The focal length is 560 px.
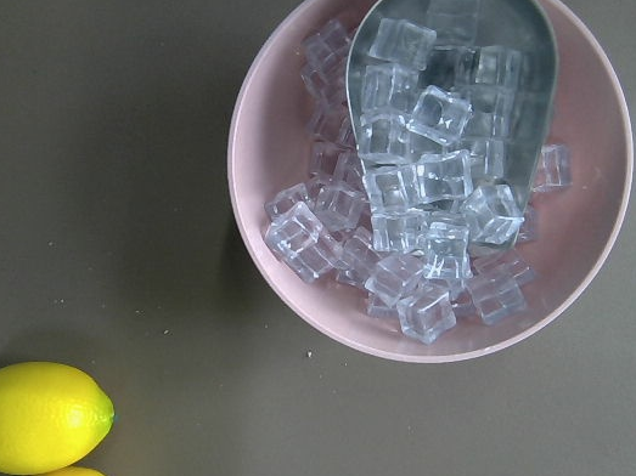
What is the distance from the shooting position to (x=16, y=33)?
0.368m

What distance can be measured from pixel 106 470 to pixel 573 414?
1.053ft

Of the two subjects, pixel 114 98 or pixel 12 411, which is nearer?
pixel 12 411

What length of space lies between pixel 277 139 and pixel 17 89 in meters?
0.186

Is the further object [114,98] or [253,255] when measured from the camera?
[114,98]

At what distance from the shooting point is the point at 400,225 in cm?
29.2

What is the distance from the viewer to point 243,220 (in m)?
0.282

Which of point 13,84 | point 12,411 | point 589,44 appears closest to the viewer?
point 589,44

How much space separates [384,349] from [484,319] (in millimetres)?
60

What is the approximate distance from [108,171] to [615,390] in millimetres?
372

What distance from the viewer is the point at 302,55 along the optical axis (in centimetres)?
30.8

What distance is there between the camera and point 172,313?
377 mm

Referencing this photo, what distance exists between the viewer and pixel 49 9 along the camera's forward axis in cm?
36.8

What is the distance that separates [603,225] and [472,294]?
7.4 centimetres

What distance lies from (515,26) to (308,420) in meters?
0.270

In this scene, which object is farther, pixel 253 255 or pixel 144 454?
pixel 144 454

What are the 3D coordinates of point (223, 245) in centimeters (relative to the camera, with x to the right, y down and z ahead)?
(-6.4, 0.5, 37.6)

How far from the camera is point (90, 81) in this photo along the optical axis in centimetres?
37.0

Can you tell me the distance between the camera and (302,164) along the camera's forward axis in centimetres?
35.5

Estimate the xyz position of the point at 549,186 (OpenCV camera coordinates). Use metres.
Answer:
(0.130, -0.029, 0.321)

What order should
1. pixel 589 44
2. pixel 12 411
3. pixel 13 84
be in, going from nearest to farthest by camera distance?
pixel 589 44, pixel 12 411, pixel 13 84

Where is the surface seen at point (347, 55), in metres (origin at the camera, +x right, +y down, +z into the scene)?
(0.016, -0.098, 0.305)

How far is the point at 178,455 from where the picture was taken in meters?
0.380
